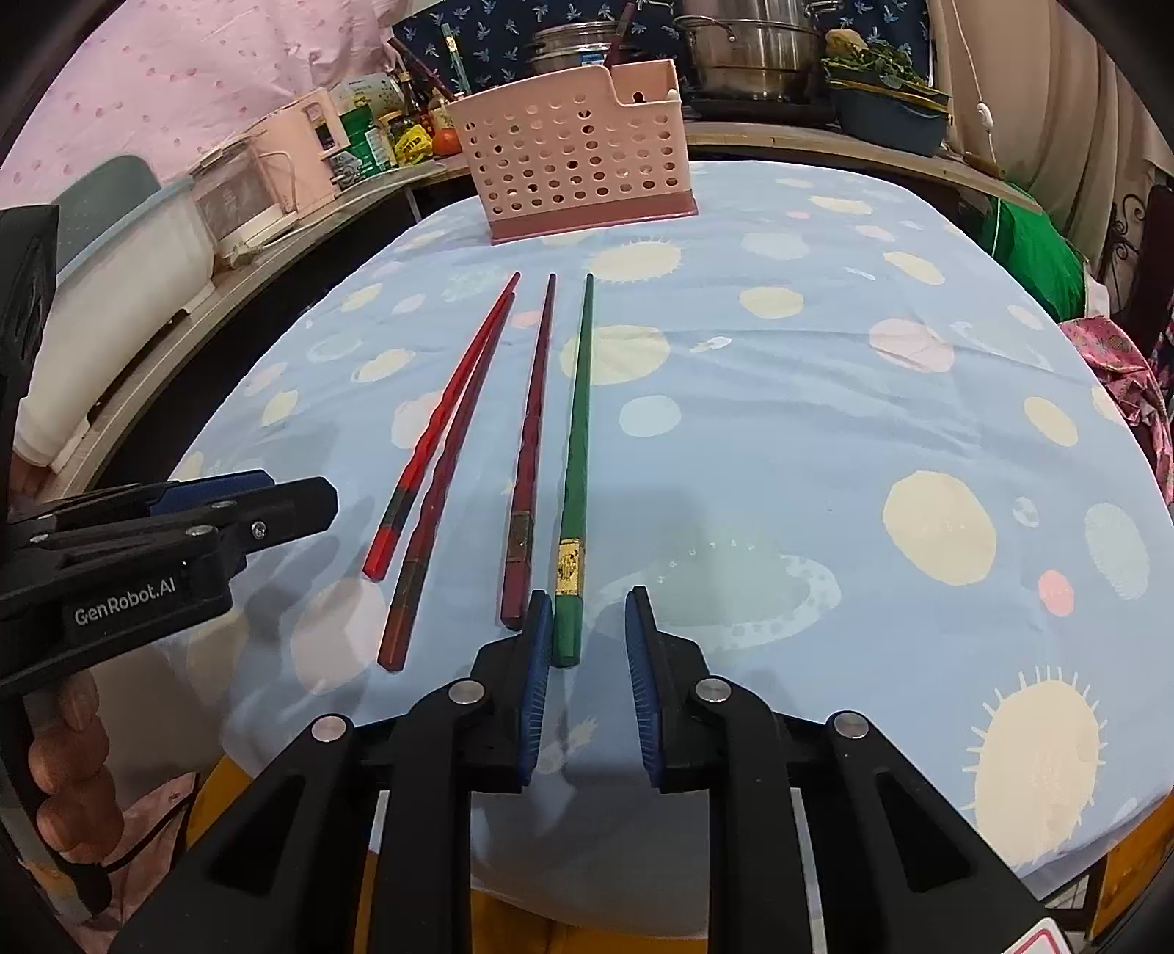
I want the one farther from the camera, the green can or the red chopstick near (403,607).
the green can
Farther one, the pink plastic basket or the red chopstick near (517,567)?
the pink plastic basket
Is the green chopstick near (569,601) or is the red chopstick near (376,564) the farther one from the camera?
the red chopstick
